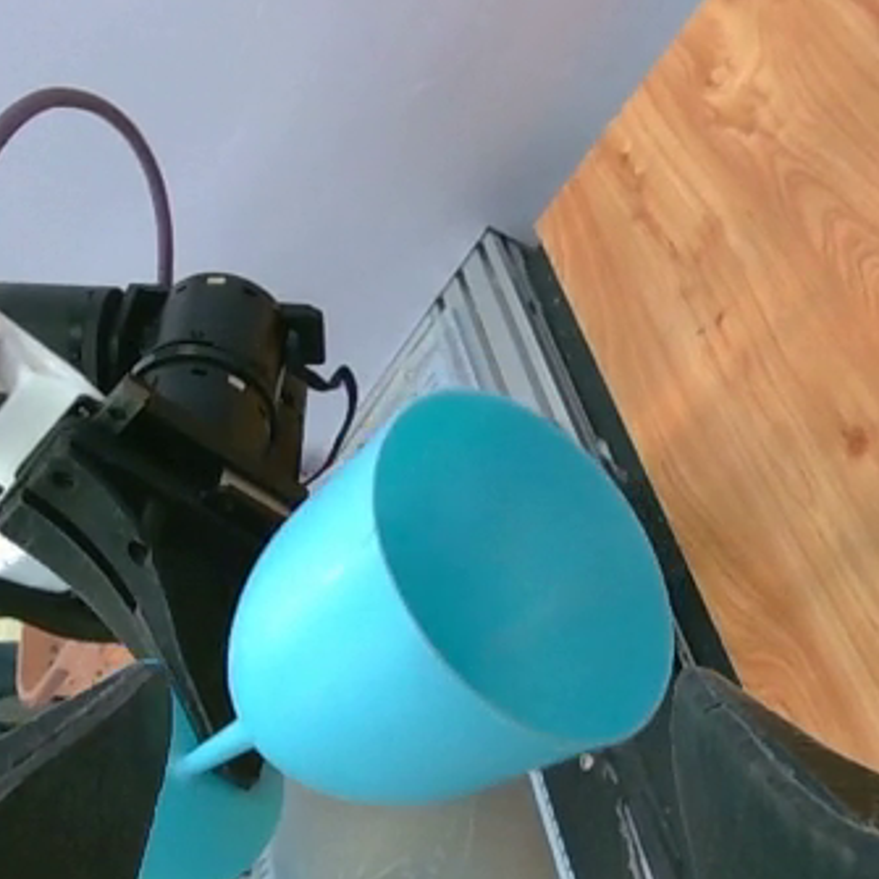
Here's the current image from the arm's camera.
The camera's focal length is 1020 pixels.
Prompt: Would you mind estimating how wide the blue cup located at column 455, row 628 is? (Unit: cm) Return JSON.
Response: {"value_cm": 9.3}

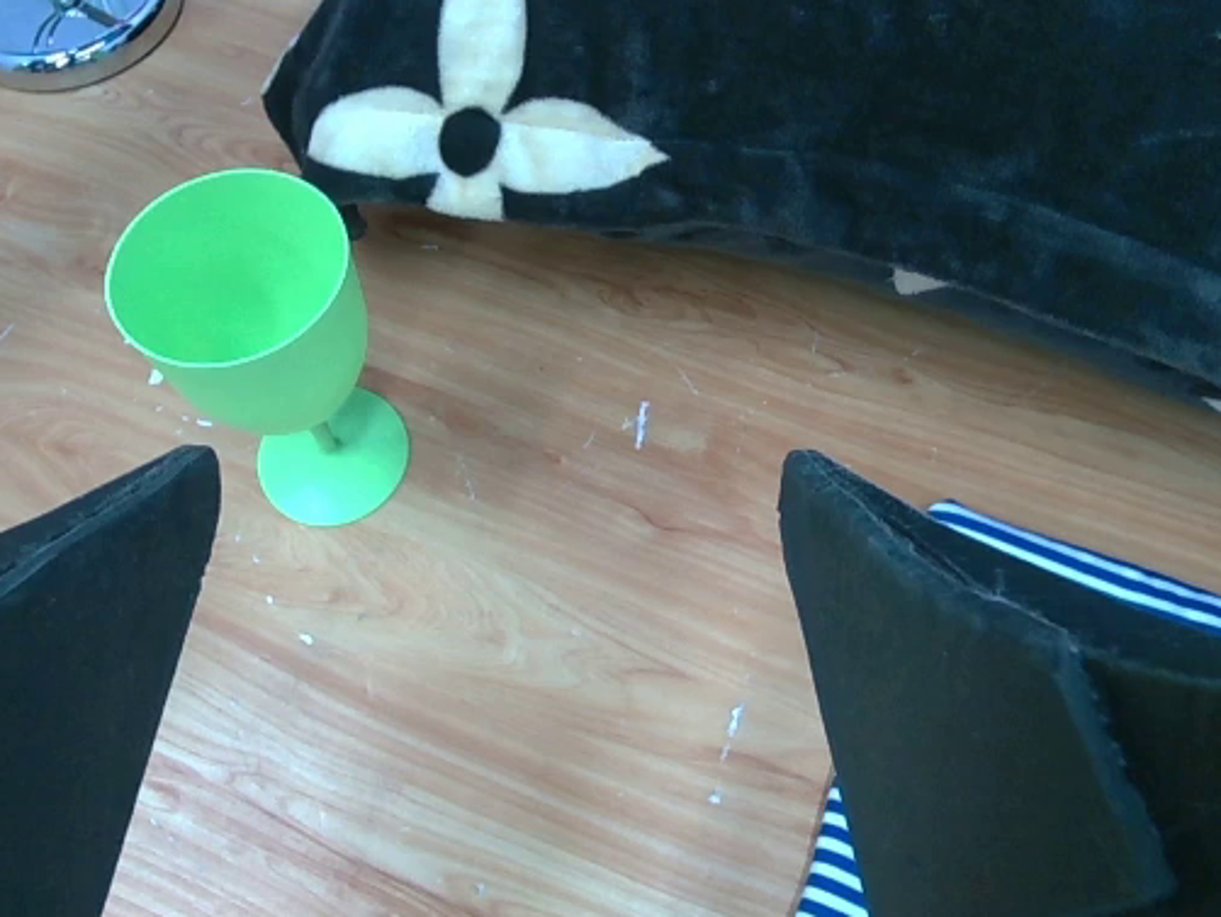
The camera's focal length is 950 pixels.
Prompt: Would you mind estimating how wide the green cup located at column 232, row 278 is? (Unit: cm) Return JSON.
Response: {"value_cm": 7.7}

